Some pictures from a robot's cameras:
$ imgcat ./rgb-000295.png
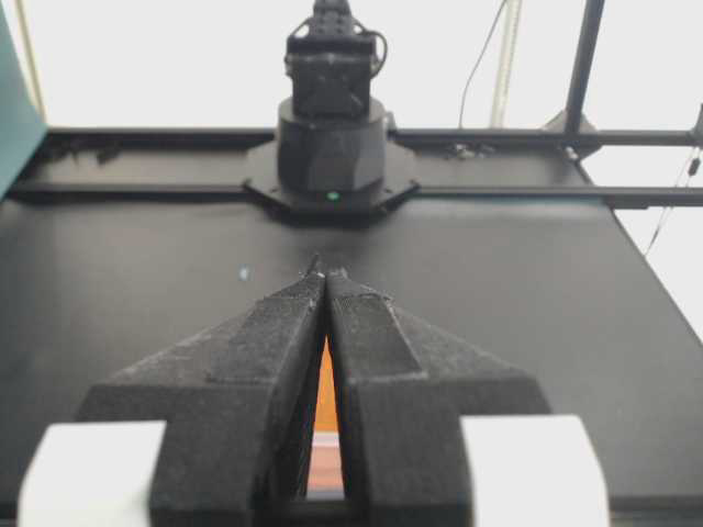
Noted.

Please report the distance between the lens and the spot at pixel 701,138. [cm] 101.3
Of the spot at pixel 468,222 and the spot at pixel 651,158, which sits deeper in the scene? spot at pixel 651,158
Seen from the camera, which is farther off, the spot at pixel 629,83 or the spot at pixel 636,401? spot at pixel 629,83
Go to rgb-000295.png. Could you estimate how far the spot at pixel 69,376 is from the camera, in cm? 56.2
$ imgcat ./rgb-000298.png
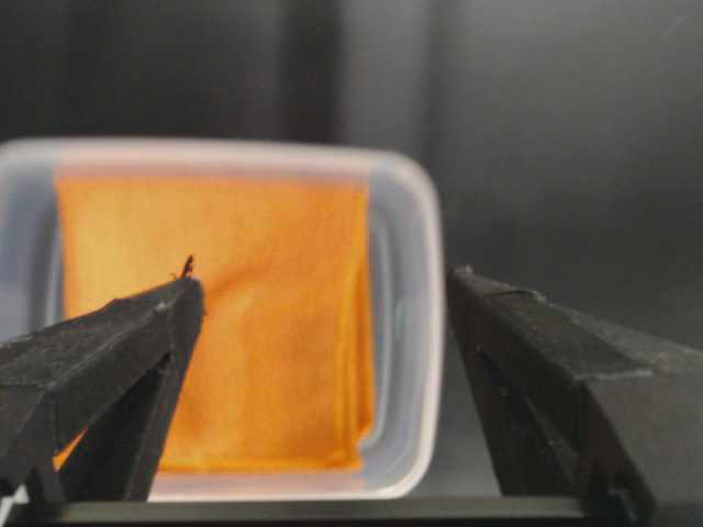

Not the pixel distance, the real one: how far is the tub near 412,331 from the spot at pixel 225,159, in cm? 12.9
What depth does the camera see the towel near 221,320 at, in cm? 34.6
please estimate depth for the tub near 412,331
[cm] 36.3
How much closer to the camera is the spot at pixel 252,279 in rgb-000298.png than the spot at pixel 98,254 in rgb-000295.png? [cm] 37.8
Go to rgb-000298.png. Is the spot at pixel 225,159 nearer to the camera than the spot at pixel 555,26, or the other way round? spot at pixel 225,159
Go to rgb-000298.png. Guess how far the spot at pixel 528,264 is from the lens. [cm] 37.5
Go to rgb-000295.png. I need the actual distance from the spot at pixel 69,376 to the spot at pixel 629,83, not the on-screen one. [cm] 105.9
